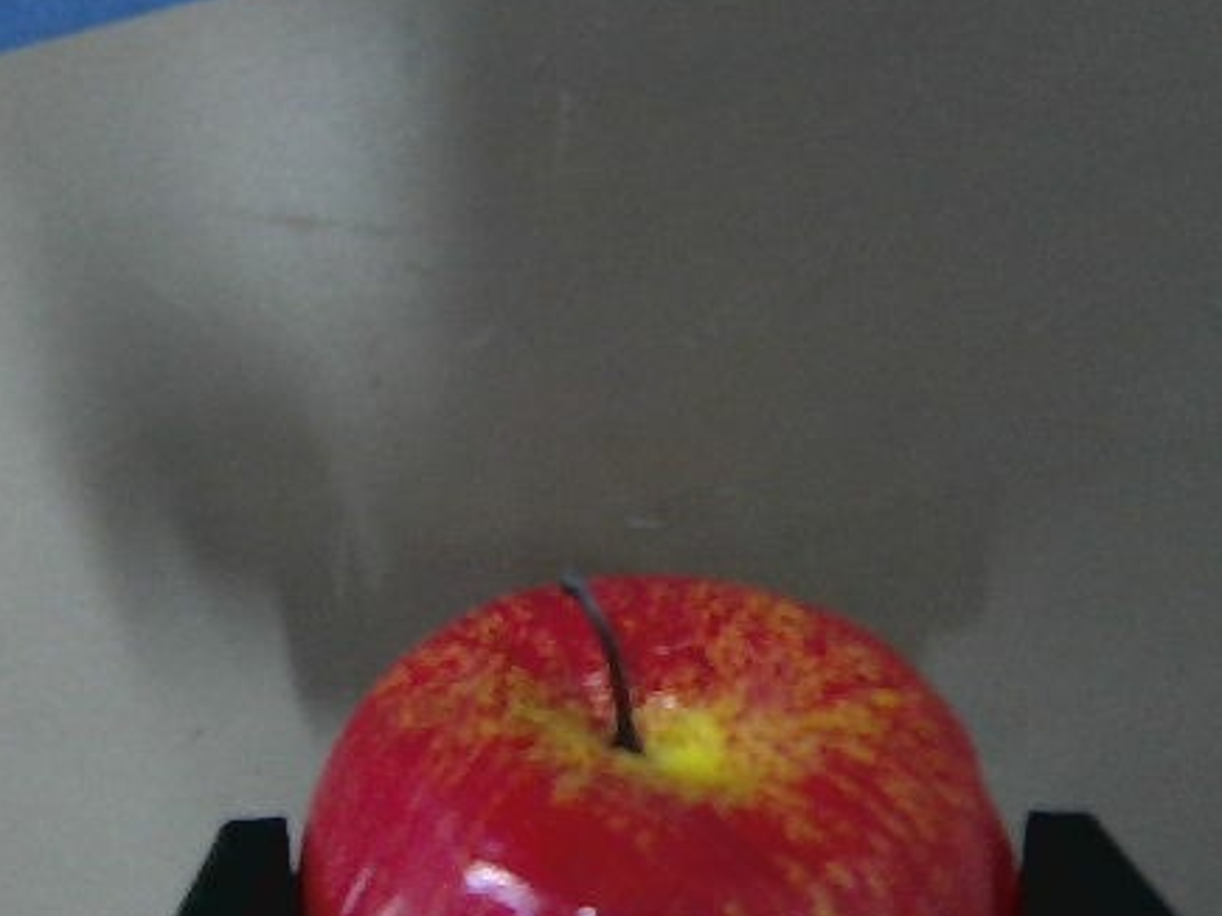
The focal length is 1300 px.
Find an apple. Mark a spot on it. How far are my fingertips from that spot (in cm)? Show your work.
Where the fingertips would meet: pixel (664, 842), depth ≈ 16.0 cm
Apple: pixel (633, 807), depth ≈ 12.4 cm
Ahead = object depth - fingertip depth = 12.4 - 16.0 = -3.6 cm
Right of the fingertips ≈ -0.6 cm
Down from the fingertips ≈ -1.7 cm
Total distance = √(ahead² + right² + down²) = √((-3.6)² + (-0.6)² + (-1.7)²) = 4.0 cm
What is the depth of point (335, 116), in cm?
15.2
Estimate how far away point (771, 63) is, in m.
0.15
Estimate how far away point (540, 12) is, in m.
0.15
